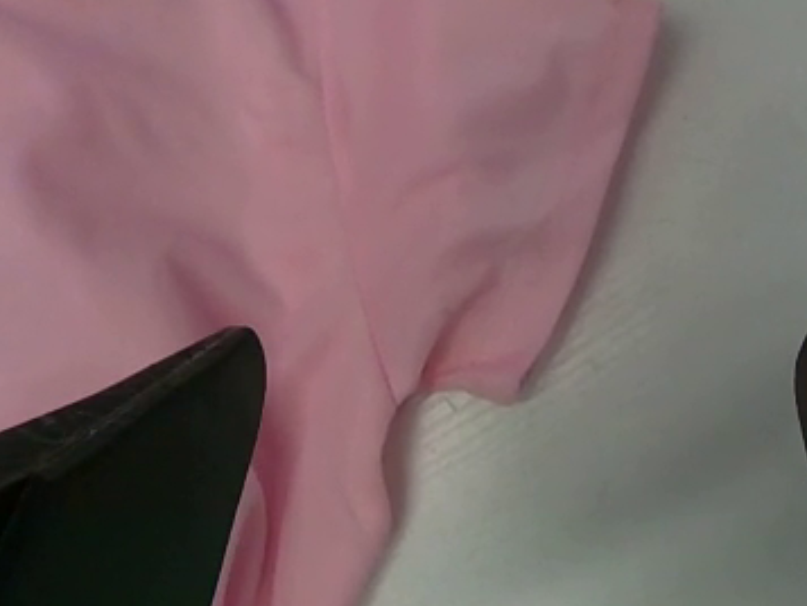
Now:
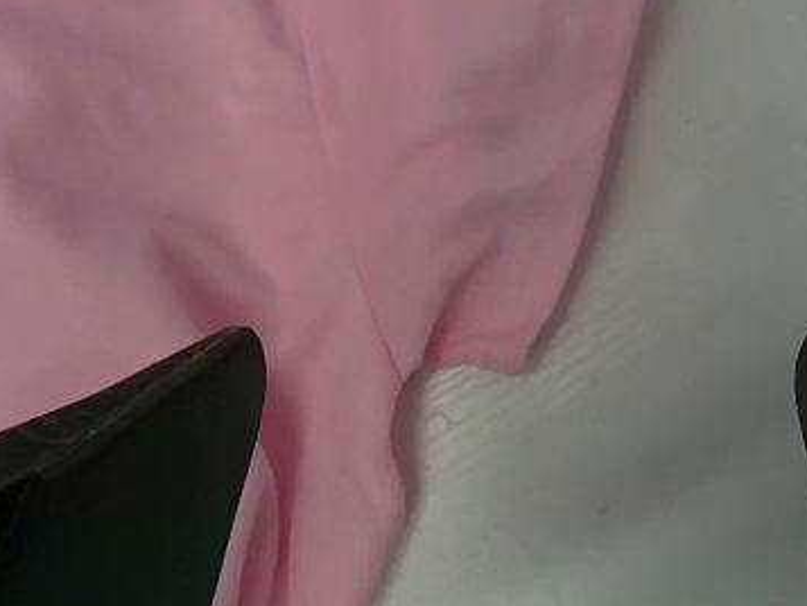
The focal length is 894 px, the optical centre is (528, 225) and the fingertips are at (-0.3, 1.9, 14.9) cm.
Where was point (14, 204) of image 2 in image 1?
[35, 213]
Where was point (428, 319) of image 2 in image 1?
[424, 347]
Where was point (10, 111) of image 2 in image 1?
[36, 123]
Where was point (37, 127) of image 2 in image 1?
[61, 140]
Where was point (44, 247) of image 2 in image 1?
[62, 255]
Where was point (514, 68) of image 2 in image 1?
[520, 108]
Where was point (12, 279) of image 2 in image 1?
[29, 284]
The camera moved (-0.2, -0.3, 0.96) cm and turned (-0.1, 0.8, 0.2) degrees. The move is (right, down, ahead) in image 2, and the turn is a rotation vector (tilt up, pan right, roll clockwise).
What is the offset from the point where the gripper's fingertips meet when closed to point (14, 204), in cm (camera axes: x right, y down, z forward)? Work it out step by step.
Match in image 1: (35, 213)
Lens distortion: small
Corrected for the turn = (35, 213) rotated by (0.1, -0.8, -0.2) degrees = (19, 213)
Shift in y = 213 − 204 = 9 px, too small to triangulate
Estimated depth ≈ 26.8 cm
Right of the camera ≈ -15.6 cm
Down from the camera ≈ -0.6 cm
From the fingertips = (right, down, depth) − fingertips = (-15.6, -0.6, 26.8) − (-0.3, 1.9, 14.9) = (-15.3, -2.5, 11.9) cm
Between the fingers? no
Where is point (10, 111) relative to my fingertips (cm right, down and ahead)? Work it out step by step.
Match in image 1: (36, 123)
Lens distortion: too large to triangulate
Estimated depth ≈ 27.3 cm
Right of the camera ≈ -16.0 cm
Down from the camera ≈ -3.5 cm
From the fingertips = (right, down, depth) − fingertips = (-16.0, -3.5, 27.3) − (-0.3, 1.9, 14.9) = (-15.7, -5.4, 12.4) cm
Between the fingers? no
